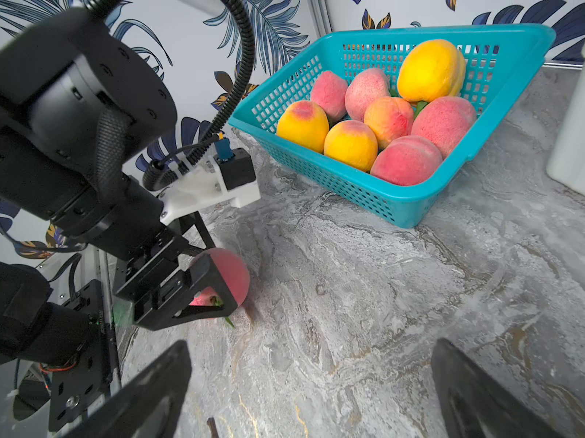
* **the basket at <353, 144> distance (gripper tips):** 0.256 metres
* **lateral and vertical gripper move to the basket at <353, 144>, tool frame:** right: 0.048 metres, up: 0.024 metres
